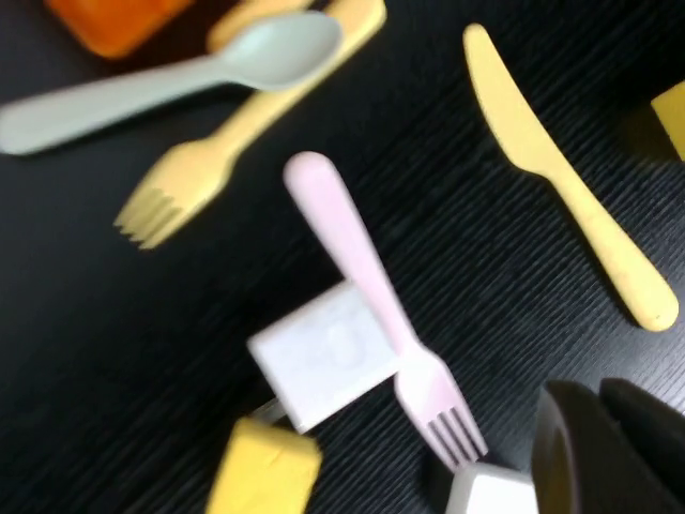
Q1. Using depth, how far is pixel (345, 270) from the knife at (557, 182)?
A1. around 11 centimetres

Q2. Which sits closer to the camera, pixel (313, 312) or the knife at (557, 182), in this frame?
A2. pixel (313, 312)

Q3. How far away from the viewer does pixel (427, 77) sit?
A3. around 31 centimetres

